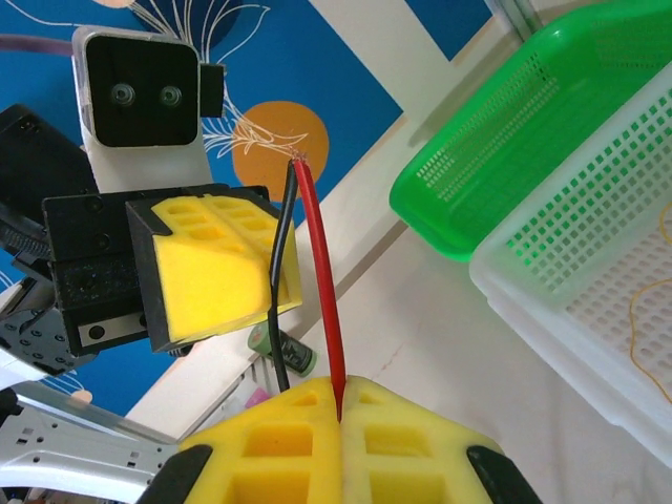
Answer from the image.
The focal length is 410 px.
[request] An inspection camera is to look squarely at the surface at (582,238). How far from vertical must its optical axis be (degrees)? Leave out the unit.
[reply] 75
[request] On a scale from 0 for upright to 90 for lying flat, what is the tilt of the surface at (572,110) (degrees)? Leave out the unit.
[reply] 88
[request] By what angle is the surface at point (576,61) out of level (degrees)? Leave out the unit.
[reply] 83
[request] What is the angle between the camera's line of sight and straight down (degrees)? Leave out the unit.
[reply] 62
